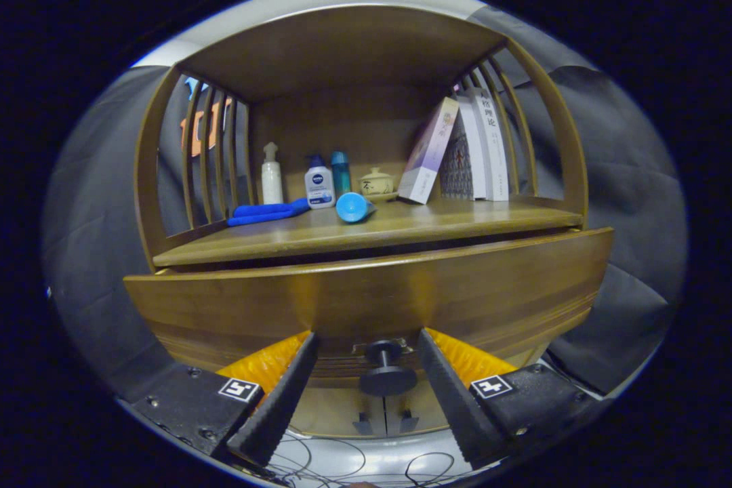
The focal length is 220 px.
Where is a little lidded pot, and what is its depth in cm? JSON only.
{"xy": [377, 183], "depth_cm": 41.0}
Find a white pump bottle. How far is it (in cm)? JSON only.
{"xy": [272, 177], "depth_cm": 42.8}
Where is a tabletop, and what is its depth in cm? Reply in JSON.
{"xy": [402, 230], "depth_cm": 16.5}
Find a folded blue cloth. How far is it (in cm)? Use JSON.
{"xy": [266, 212], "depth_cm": 35.6}
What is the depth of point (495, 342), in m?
0.153
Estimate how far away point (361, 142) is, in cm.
45.3
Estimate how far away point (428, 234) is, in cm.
16.3
